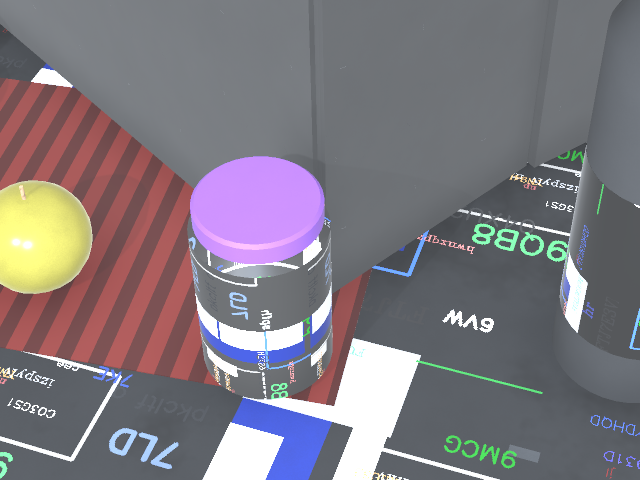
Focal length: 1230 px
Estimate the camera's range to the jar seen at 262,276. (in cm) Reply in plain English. Relative to the camera, the jar seen at 262,276 sits at a depth of 64.8 cm.
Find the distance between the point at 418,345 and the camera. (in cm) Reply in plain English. From the viewpoint of this photo, the point at 418,345 is 75.8 cm away.
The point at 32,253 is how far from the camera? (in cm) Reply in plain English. In this image, the depth of the point at 32,253 is roughly 74.8 cm.
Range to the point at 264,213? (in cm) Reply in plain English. From where the picture was taken, the point at 264,213 is about 65.3 cm away.
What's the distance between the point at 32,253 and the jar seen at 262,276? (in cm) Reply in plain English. The point at 32,253 and the jar seen at 262,276 are 17.6 cm apart.
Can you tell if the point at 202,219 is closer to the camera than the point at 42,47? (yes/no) Yes.
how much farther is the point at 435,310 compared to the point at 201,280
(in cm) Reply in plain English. Seen from the camera, the point at 435,310 lies further off than the point at 201,280 by about 10.5 cm.
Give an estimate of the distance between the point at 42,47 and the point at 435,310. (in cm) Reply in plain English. Straight-line distance, the point at 42,47 to the point at 435,310: 38.8 cm.
